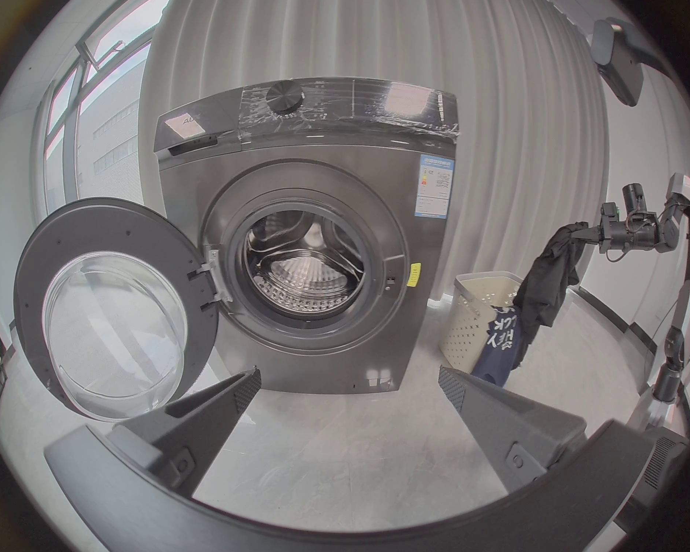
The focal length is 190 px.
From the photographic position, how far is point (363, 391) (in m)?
0.591

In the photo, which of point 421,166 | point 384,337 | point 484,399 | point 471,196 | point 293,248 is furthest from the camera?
point 471,196

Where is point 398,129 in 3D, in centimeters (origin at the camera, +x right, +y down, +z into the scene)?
(8.6, -23.6, 25.4)

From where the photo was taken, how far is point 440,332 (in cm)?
89.2

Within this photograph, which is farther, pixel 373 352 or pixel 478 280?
pixel 478 280

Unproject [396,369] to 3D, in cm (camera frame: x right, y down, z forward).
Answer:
(15.6, 28.3, 53.4)

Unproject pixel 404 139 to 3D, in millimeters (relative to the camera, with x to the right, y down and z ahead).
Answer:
(99, -225, 265)

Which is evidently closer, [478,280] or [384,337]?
[384,337]

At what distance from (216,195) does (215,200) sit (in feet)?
0.039

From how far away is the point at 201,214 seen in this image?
31.8 centimetres

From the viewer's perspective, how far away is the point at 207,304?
0.365 m

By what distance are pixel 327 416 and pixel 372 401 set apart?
0.162m

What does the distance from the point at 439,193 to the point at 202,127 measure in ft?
1.460

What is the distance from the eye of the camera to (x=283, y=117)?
23.9cm

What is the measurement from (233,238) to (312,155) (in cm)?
21.9

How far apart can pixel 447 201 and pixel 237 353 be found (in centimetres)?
65.7

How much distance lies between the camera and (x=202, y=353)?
36.2 cm

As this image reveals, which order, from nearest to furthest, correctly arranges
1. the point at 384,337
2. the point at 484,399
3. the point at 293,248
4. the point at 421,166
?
the point at 484,399 → the point at 421,166 → the point at 384,337 → the point at 293,248

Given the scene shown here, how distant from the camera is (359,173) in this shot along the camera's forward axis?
0.966 ft

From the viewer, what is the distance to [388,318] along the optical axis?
440 millimetres

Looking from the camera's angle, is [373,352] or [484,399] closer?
[484,399]

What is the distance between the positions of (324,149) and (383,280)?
27.3 cm

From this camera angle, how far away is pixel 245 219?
329 millimetres
